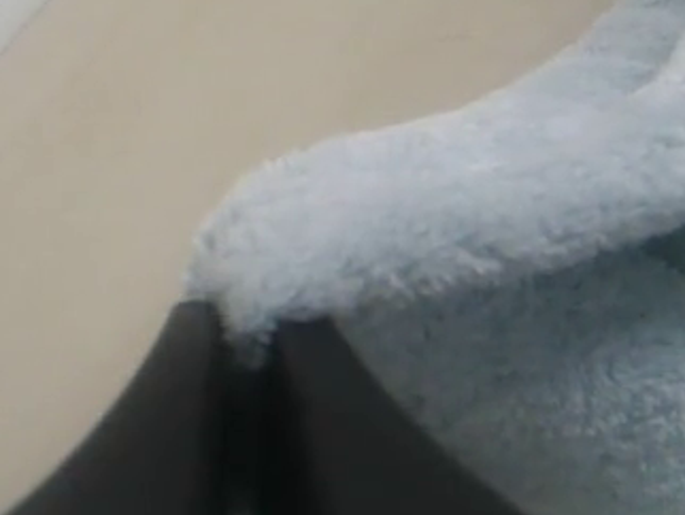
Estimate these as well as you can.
Input: What's the distance from my viewpoint to point (3, 98)? (Unit: mm)
Output: about 484 millimeters
Input: Guess how far point (73, 26) is from the lens. (Unit: mm)
Output: about 474 millimeters
Input: How far does the camera sit from point (109, 286)? (Unit: mm)
Output: about 404 millimeters
Input: Give me the depth of point (179, 22). (Unit: mm)
Output: about 435 millimeters
Input: Which of the two, point (349, 416) or point (88, 247), is further from the camera?
Output: point (88, 247)
Input: Length of the straight line joining point (179, 22) and point (88, 247)? (Unit: mm)
Output: about 104 millimeters
Input: Determine whether point (35, 396) is positioned at a distance of less than 200 millimeters from the camera.
Output: no
